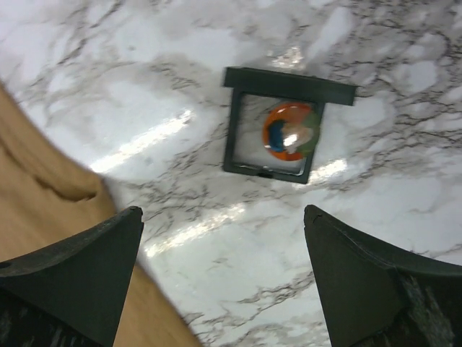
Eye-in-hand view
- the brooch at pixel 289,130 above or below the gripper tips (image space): Above
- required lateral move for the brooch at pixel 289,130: Right
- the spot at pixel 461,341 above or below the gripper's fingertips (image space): Below
